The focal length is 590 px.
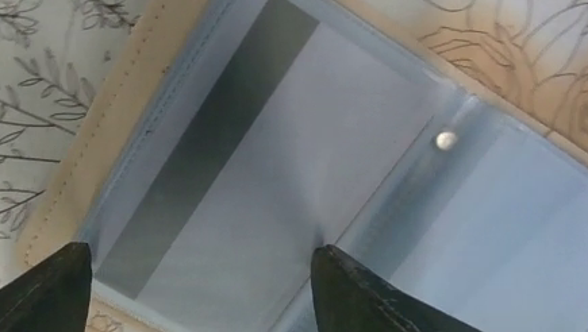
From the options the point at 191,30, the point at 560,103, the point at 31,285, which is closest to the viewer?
the point at 31,285

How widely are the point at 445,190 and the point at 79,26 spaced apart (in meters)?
0.101

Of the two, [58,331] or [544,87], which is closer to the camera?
[58,331]

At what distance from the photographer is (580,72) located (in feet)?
0.526

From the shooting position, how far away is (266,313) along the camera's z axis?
0.162m

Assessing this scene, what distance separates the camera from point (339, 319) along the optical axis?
0.121 m

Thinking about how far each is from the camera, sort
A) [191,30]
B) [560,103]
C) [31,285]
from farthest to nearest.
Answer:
[560,103] → [191,30] → [31,285]

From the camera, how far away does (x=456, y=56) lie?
0.155 metres

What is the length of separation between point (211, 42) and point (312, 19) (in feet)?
0.082

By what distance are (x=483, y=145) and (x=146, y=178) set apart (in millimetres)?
86

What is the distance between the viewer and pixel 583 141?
165mm

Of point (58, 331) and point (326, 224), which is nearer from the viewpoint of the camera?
point (58, 331)

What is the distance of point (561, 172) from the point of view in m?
0.161

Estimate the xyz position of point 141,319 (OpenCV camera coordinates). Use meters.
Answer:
(-0.044, 0.044, 0.160)

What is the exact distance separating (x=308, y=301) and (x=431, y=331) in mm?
73

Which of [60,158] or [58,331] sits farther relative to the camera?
[60,158]

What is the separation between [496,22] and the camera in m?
0.154

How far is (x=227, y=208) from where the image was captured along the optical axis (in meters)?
0.153

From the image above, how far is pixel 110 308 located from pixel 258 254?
4.5 cm

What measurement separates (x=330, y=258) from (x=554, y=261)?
6.7 cm

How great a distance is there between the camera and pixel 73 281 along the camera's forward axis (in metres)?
0.122

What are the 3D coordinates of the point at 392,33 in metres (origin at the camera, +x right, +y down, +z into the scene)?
(0.023, -0.033, 0.151)

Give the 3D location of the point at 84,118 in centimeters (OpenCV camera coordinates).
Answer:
(-5.4, -1.2, 14.3)
